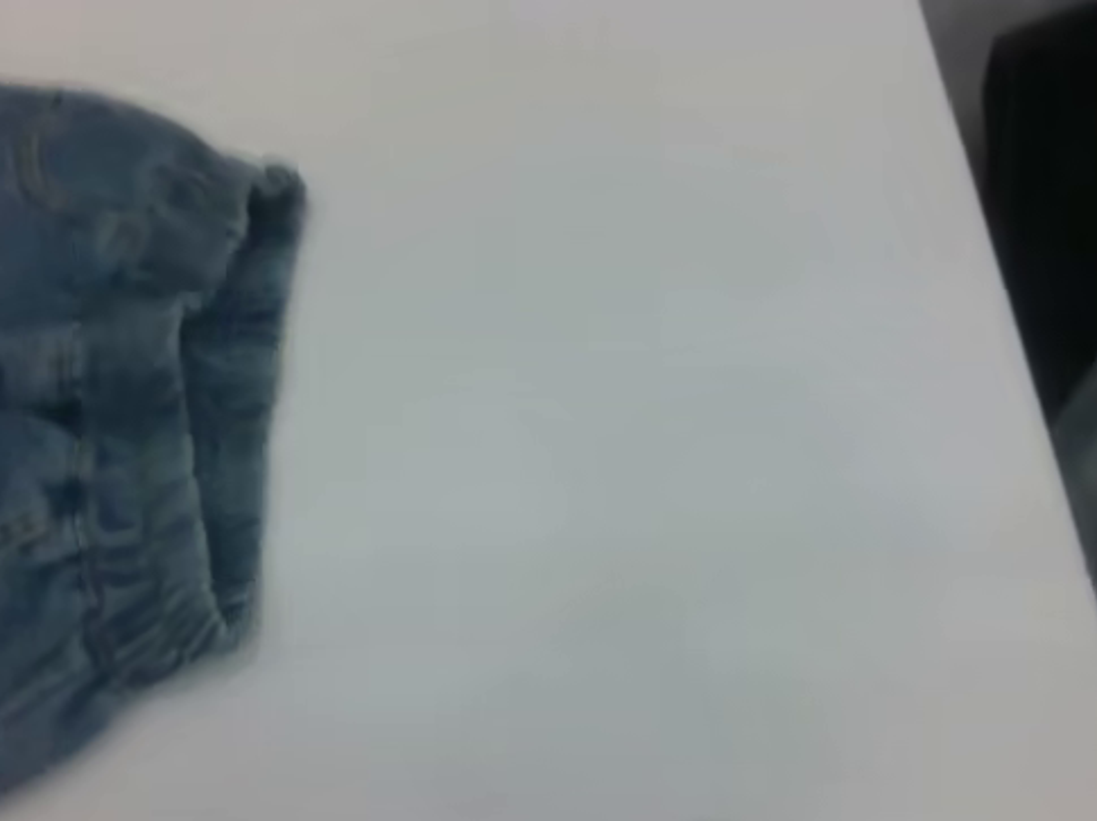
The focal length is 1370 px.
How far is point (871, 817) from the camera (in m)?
0.409
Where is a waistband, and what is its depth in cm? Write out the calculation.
Pixel: (222, 451)
Opposite edges: (79, 412), (267, 435)
Apparent size = sqrt((267 - 79)^2 + (435 - 412)^2) = 189 px
Actual size: about 6.9 cm
Depth = focal length * actual size / apparent size = 1370 * 6.9 / 189 = 50.0 cm
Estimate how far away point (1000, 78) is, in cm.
61.2
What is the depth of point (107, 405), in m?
0.499
